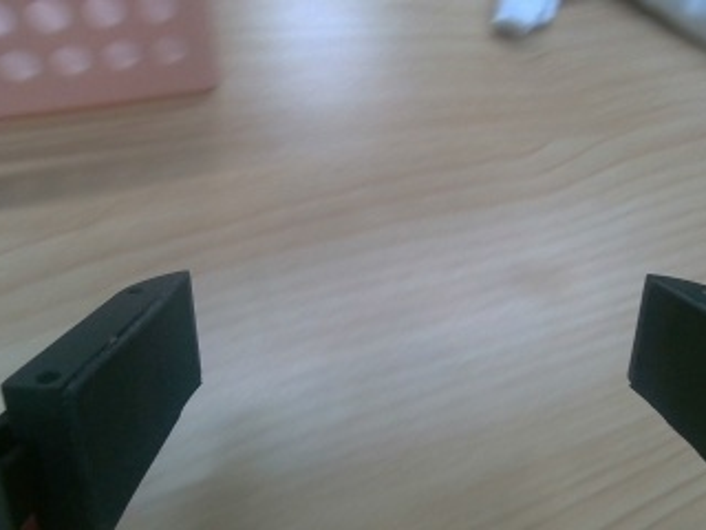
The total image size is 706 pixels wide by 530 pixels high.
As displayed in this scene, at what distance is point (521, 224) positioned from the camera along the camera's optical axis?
6.47 inches

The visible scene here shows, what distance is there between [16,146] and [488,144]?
0.167 m

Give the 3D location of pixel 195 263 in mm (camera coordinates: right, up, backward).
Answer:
(-48, 0, -149)

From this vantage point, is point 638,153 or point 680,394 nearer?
point 680,394

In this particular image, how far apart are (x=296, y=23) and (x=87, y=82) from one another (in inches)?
3.57

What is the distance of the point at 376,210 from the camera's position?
16.3cm

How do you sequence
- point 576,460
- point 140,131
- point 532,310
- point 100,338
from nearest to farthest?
point 100,338
point 576,460
point 532,310
point 140,131

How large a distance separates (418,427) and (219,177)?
0.340 feet

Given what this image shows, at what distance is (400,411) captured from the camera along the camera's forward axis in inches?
5.16

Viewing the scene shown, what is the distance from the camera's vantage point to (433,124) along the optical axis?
184 mm

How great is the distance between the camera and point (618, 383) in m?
0.139

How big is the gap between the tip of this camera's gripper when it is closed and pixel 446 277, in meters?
0.043

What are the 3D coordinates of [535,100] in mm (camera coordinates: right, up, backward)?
(76, 68, -196)

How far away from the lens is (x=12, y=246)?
14.8 cm

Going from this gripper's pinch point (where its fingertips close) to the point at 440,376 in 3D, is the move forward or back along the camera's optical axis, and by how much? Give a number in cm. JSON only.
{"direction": "forward", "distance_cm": 2.3}

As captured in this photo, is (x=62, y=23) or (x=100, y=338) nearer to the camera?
(x=100, y=338)

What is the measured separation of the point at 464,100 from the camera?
19.2 cm

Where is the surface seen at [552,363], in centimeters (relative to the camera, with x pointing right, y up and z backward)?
(6.0, -2.9, -14.1)

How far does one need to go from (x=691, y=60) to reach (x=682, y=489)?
195mm

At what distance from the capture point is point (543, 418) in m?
0.132

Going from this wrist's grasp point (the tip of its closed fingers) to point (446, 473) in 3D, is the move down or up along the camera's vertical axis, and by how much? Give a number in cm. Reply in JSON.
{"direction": "down", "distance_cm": 4.7}

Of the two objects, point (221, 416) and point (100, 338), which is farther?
point (221, 416)

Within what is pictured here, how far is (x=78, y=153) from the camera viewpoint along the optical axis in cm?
16.6

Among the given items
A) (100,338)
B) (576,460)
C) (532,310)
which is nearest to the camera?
(100,338)

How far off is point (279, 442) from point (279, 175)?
8.8 cm

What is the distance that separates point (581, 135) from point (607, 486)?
0.130m

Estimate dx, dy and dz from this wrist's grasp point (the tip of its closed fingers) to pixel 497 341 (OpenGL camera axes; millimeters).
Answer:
(30, -15, -30)
